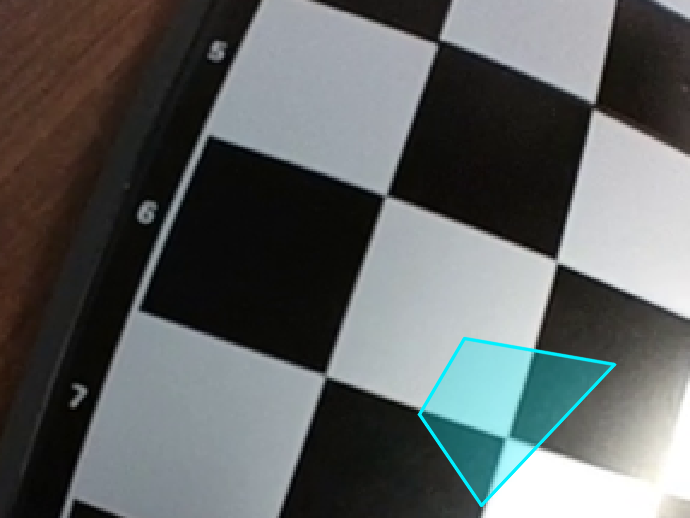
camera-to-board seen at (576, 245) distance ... 12 centimetres
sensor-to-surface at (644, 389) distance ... 12 centimetres
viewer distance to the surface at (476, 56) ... 13 centimetres
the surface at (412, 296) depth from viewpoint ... 12 centimetres
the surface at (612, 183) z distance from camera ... 13 centimetres
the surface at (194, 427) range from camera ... 11 centimetres
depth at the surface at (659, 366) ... 12 centimetres
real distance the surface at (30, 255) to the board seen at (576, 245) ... 10 centimetres
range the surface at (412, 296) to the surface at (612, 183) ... 4 centimetres
